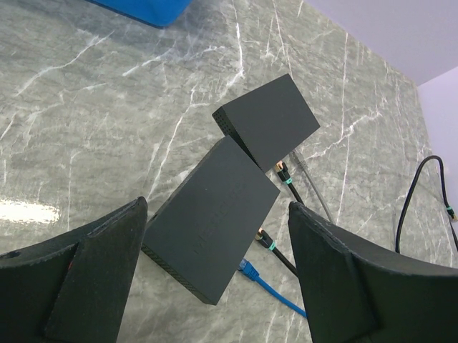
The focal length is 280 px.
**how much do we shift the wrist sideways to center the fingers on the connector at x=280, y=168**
Maybe 7.5 cm right.

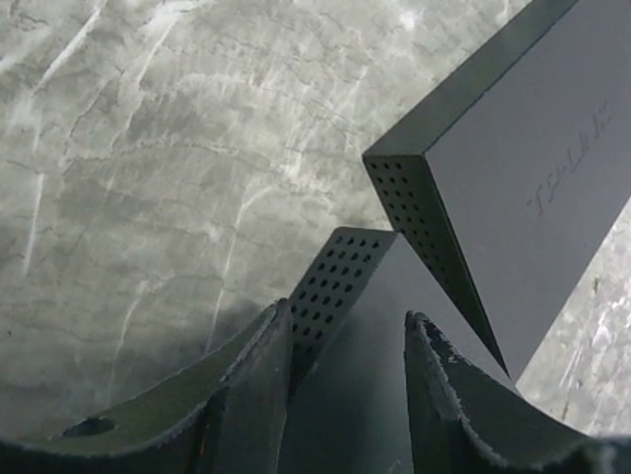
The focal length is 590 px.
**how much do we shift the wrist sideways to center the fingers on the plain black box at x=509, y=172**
Maybe 5.1 cm right.

